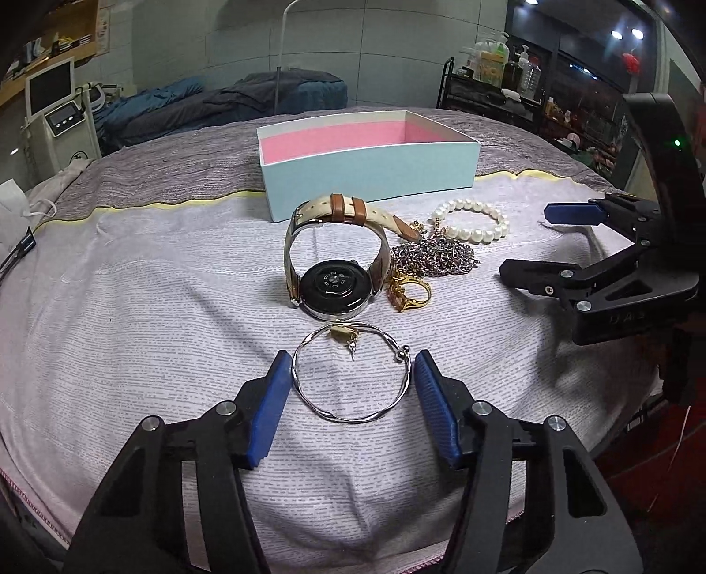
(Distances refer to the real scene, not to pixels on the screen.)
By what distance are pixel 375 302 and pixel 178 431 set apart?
114 millimetres

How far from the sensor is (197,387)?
0.338ft

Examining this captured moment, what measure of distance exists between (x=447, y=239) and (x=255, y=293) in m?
0.129

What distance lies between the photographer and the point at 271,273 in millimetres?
160

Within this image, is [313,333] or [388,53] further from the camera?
[388,53]

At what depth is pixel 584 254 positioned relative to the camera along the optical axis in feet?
0.516

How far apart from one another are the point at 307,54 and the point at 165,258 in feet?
5.394

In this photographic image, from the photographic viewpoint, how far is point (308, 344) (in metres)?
0.127

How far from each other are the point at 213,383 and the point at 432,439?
0.320ft

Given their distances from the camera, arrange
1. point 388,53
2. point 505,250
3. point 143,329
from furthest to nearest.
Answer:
1. point 388,53
2. point 505,250
3. point 143,329

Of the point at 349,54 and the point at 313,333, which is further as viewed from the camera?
the point at 349,54

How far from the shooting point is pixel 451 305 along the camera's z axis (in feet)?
0.471

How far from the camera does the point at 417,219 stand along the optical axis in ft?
0.655

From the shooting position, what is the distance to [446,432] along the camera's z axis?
0.235 feet

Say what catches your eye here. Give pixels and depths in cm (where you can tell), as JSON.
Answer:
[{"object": "silver bangle", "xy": [351, 373]}, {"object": "box", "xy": [371, 172], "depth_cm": 20.1}]

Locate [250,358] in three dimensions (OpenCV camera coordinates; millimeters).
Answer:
(-48, 35, 119)

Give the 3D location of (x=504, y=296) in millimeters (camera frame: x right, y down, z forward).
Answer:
(91, 6, 145)

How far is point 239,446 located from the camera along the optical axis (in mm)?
62
